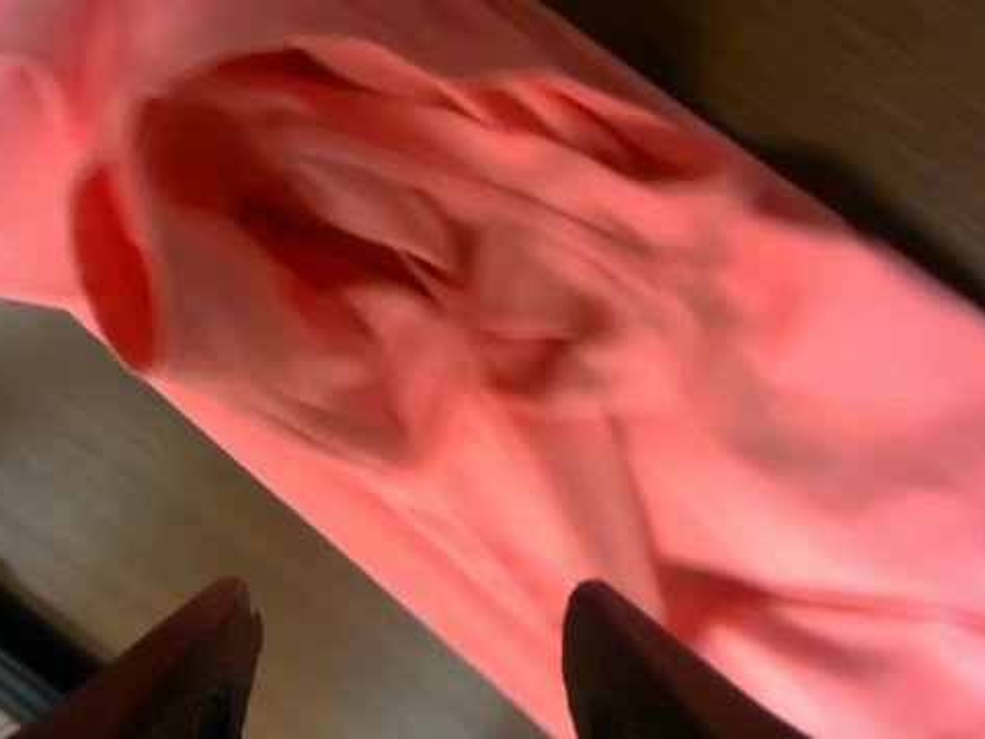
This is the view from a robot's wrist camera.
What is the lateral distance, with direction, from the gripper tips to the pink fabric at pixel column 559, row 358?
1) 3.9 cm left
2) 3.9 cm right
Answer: 2) 3.9 cm right
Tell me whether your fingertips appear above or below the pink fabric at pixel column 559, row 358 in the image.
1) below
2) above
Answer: 1) below
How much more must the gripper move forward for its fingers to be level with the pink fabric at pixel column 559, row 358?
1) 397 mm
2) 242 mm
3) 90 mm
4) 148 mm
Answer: 3) 90 mm
